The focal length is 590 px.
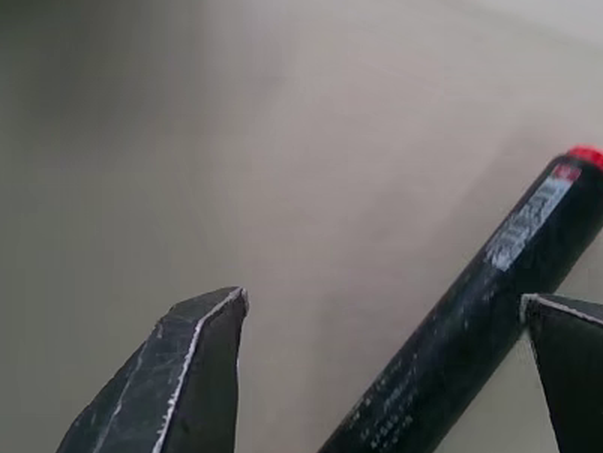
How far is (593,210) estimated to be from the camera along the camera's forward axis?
0.12m

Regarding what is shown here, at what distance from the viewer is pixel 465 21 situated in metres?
0.16

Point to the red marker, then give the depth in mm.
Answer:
[453,350], 117 mm

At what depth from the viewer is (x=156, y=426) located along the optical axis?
6.2 centimetres

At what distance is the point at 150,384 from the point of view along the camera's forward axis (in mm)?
68

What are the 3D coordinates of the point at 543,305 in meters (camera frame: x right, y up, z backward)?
(0.042, -0.014, -0.100)

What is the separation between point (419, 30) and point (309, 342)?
89 millimetres

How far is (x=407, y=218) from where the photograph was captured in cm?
14.2

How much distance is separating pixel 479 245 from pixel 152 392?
0.10 meters

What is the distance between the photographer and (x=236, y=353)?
0.10 meters

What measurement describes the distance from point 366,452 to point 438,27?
0.365ft

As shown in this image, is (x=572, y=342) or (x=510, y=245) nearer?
(x=572, y=342)

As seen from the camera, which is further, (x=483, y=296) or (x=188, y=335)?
(x=483, y=296)

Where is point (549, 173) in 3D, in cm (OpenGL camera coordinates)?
(5.6, 1.2, -13.0)

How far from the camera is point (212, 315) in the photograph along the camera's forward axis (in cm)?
8.3

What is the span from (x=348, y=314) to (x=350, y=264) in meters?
0.01

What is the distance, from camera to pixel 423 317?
134 mm
